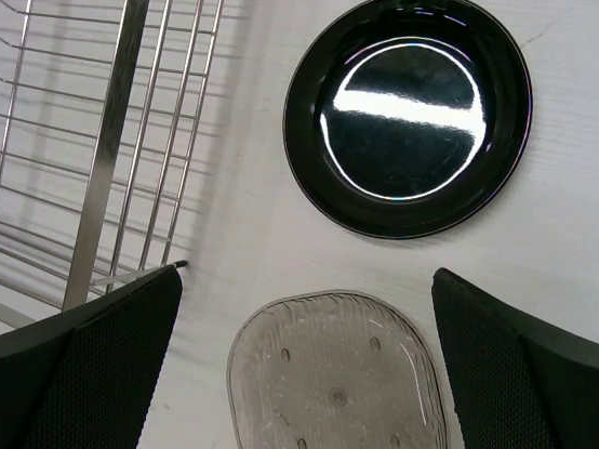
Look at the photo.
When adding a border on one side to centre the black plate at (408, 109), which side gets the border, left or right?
right
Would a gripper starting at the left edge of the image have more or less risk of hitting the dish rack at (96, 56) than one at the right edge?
more
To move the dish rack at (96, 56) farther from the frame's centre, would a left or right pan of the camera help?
right
